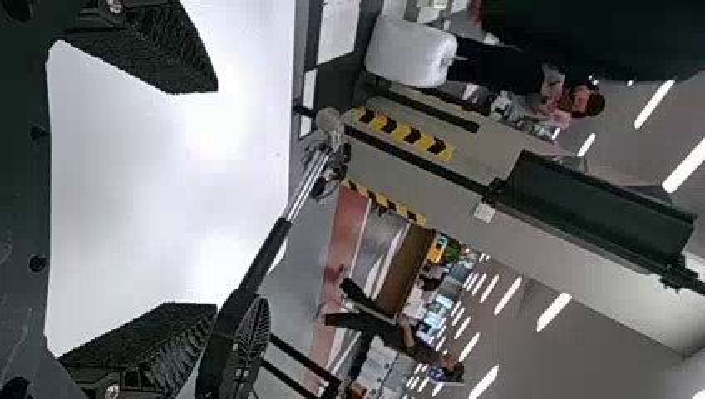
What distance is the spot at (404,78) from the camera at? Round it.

237 cm, roughly.

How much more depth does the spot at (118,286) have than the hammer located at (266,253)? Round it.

By about 11 cm.

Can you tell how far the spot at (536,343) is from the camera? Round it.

It's about 489 cm away.

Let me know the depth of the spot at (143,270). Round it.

Its depth is about 49 cm.

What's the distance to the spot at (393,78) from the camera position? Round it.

The spot at (393,78) sits about 242 cm away.

